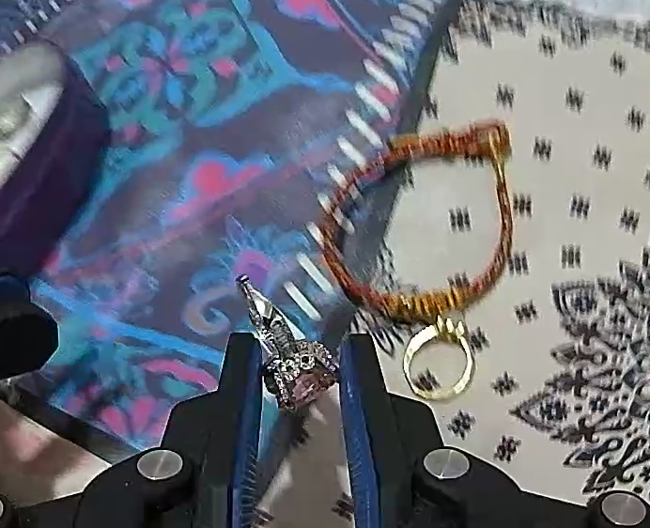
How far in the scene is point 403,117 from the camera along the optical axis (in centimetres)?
18.8

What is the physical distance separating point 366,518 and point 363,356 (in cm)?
4.0

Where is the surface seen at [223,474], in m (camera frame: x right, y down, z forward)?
(-0.014, 0.031, 0.080)

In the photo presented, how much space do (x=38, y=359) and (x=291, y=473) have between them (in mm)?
71

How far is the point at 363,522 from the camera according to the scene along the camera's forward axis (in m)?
0.077

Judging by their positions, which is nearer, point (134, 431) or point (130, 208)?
point (134, 431)

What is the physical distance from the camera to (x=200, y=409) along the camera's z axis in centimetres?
9.5

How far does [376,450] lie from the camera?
86 mm

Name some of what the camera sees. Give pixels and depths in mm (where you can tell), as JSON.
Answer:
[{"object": "pink stone", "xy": [301, 375], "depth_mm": 127}, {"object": "gold ring", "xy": [439, 356]}]

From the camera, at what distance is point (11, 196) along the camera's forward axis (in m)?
0.172

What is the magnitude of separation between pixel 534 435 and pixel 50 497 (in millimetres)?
131

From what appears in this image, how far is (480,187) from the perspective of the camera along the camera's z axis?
0.583 feet

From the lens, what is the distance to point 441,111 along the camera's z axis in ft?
0.610

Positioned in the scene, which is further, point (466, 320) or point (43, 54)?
point (43, 54)

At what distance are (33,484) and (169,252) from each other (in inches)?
3.49

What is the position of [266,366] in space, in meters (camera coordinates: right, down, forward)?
(-0.013, 0.023, 0.127)

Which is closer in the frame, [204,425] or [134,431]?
[204,425]

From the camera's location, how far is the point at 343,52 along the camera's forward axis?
20.2 centimetres
